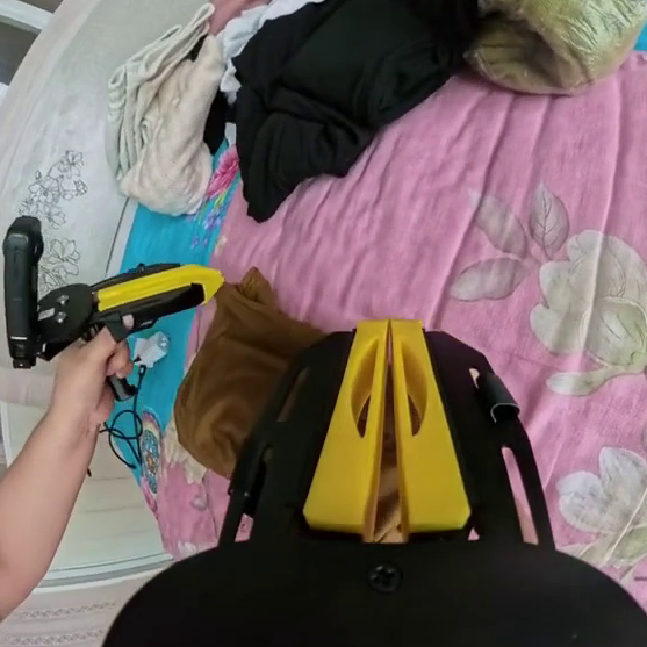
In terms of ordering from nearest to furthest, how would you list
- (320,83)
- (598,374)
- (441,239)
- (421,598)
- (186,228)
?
(421,598) < (598,374) < (441,239) < (320,83) < (186,228)

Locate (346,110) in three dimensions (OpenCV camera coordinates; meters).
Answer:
(0.015, -0.199, 0.270)

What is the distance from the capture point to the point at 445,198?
0.793 ft

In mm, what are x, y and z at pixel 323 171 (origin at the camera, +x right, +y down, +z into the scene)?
(-4, -154, 314)

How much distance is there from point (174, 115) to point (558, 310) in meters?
0.60

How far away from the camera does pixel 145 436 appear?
0.62 metres

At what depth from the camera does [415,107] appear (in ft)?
0.90

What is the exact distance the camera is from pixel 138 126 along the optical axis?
20.30 inches

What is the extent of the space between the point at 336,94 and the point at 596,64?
22.8 cm

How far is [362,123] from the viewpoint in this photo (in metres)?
0.27

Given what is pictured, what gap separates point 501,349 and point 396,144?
216mm

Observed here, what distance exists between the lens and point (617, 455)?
0.14m

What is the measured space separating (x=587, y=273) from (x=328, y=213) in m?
0.25

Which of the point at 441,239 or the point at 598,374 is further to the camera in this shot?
the point at 441,239

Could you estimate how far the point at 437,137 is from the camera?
0.835 ft

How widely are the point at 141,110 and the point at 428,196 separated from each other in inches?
22.05

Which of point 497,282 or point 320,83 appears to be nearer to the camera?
point 497,282

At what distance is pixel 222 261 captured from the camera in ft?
1.56

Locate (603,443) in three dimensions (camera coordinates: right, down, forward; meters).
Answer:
(0.172, 0.077, 0.146)

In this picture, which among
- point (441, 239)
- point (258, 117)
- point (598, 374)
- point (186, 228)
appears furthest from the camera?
point (186, 228)

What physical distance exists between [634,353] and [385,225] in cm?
22.2

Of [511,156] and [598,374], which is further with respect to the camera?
[511,156]

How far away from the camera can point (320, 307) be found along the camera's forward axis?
32.0cm
